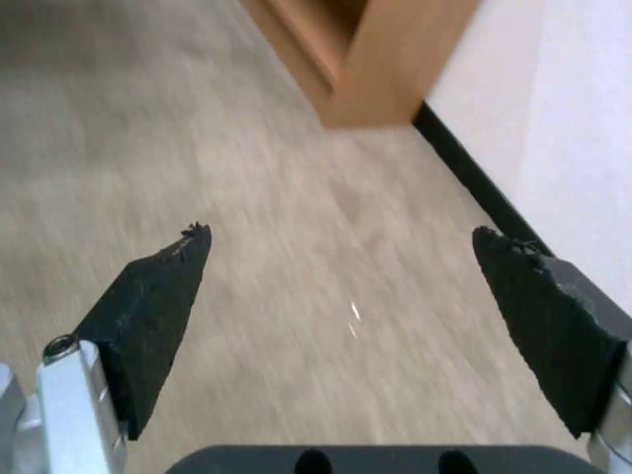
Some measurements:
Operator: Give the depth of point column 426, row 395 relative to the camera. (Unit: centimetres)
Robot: About 38.0 cm from the camera.
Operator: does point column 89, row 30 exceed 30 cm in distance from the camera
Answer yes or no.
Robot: Yes.
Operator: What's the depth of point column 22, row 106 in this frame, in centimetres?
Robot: Approximately 32.3 cm.
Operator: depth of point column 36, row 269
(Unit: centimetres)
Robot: The camera is 25.5 cm from point column 36, row 269.
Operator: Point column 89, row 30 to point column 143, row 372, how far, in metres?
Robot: approx 0.487 m
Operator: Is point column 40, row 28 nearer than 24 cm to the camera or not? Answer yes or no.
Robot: No.
